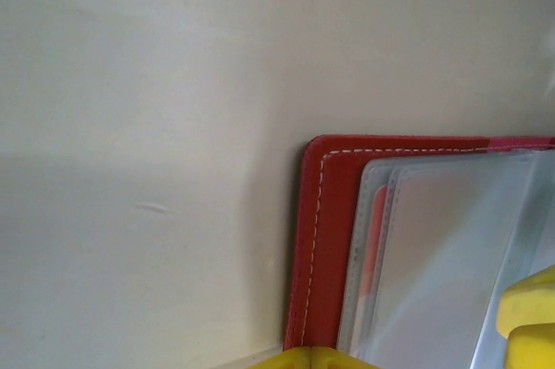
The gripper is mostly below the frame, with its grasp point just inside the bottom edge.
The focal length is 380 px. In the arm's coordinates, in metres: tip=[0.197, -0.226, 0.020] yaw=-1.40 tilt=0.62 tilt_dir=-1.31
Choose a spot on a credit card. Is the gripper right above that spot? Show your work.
Credit card: at (378, 214)
Spot straight below the gripper: (300, 356)
Offset right in the image: about 0.021 m
Offset up in the image: about 0.036 m
Image right, in the arm's axes = (cos(yaw), sin(yaw)) = (cos(-1.40), sin(-1.40)) = (0.170, -0.985)
Image up, in the arm's axes = (-sin(yaw), cos(yaw)) = (0.985, 0.170)
Move = offset right * image right + offset up * image up = 0.021 * (0.170, -0.985) + 0.036 * (0.985, 0.170) = (0.039, -0.015) m
Target = tip + move = (0.197, -0.226) + (0.039, -0.015) = (0.236, -0.241) m
Length of the move = sqrt(0.039^2 + (-0.015)^2) = 0.042 m
Lined up (within 0.02 m)? 0.042 >= 0.02, so no
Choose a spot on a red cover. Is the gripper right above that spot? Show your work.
Red cover: at (328, 239)
Spot straight below the gripper: (300, 356)
Offset right in the image: about 0.007 m
Offset up in the image: about 0.033 m
Image right, in the arm's axes = (cos(yaw), sin(yaw)) = (cos(-1.40), sin(-1.40)) = (0.170, -0.985)
Image up, in the arm's axes = (-sin(yaw), cos(yaw)) = (0.985, 0.170)
Move = offset right * image right + offset up * image up = 0.007 * (0.170, -0.985) + 0.033 * (0.985, 0.170) = (0.034, -0.001) m
Target = tip + move = (0.197, -0.226) + (0.034, -0.001) = (0.231, -0.227) m
Length of the move = sqrt(0.034^2 + (-0.001)^2) = 0.034 m
Lined up (within 0.02 m)? 0.034 >= 0.02, so no
